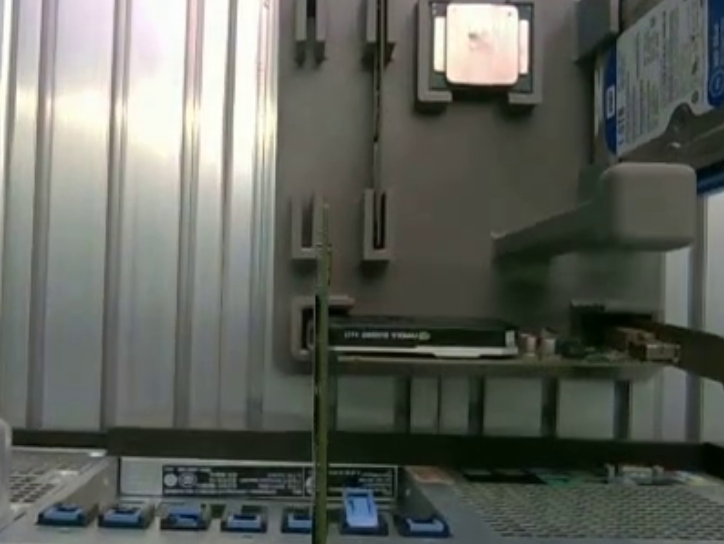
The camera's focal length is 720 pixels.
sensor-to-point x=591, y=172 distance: 38.9 cm.
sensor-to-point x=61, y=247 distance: 37.2 cm.
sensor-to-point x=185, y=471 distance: 35.4 cm.
